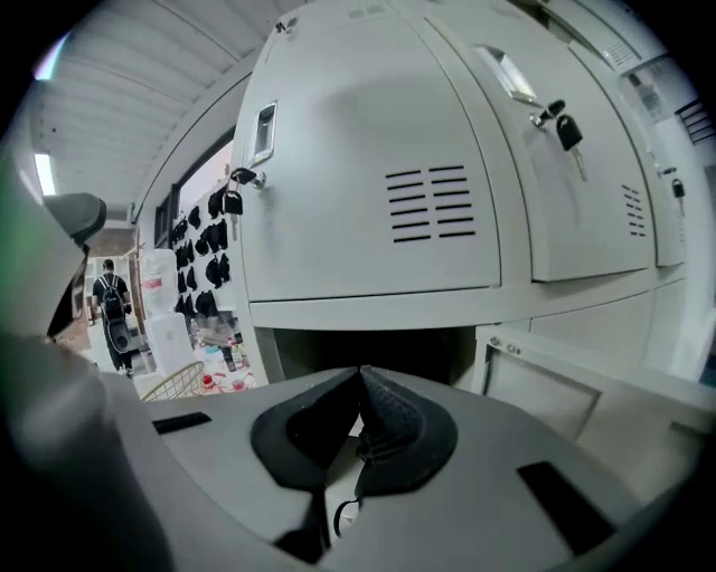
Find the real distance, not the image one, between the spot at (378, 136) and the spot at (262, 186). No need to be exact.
14 cm.
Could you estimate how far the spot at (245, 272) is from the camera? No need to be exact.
18 cm.
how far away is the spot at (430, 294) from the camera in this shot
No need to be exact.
13 cm.
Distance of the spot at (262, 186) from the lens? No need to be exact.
16 cm.
